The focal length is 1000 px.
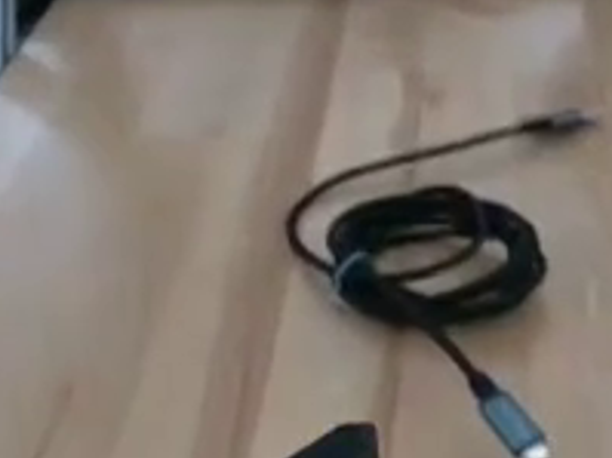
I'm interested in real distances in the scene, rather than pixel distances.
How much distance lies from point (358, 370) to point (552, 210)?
0.389ft

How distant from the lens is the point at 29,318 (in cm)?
40.5

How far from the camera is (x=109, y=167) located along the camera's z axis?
486mm

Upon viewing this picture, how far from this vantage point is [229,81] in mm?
537

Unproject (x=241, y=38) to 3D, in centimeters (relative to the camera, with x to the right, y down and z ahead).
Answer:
(-3.2, -10.5, 57.4)

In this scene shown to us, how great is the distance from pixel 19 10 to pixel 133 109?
0.15 m

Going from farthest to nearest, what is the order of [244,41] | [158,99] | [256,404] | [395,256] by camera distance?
[244,41] → [158,99] → [395,256] → [256,404]

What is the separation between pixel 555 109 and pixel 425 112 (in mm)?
63

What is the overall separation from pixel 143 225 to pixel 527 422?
0.21 m

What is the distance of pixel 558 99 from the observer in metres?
0.48

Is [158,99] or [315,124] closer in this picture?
[315,124]

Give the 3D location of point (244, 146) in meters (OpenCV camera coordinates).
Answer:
(-0.026, -0.038, 0.485)

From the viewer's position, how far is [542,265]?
1.195 feet

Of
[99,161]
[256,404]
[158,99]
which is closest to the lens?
[256,404]

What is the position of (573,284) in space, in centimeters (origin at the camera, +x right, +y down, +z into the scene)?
(10.4, 2.1, 37.3)

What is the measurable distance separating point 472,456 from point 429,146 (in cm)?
18.7

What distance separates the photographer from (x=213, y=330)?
0.38 m

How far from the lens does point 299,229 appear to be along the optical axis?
0.42 meters

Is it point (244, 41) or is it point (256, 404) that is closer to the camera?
point (256, 404)

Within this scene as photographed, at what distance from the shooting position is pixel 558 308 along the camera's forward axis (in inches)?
14.29

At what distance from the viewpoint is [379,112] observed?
492 millimetres

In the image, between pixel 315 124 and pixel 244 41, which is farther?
pixel 244 41

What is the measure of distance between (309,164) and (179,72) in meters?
0.12
